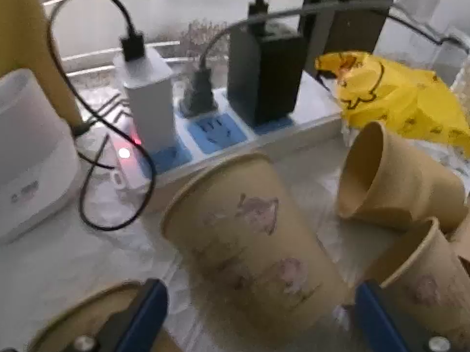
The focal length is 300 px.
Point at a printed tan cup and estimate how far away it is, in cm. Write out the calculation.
Location: (257, 248)
Opposite edges: (201, 175), (302, 331)
Span in the image = sqrt((302 - 201)^2 + (331 - 175)^2) = 186 px
Real span: about 8.3 cm
Distance = focal length * real span / span in the image = 300 * 8.3 / 186 = 13.4 cm
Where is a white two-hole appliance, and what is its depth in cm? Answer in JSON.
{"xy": [14, 156], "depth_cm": 16.2}
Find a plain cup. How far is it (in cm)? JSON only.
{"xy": [393, 180], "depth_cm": 15.8}
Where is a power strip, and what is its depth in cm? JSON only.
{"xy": [213, 132], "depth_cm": 20.3}
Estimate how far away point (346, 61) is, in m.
0.219
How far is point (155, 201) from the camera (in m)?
0.185
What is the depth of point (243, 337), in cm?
15.9
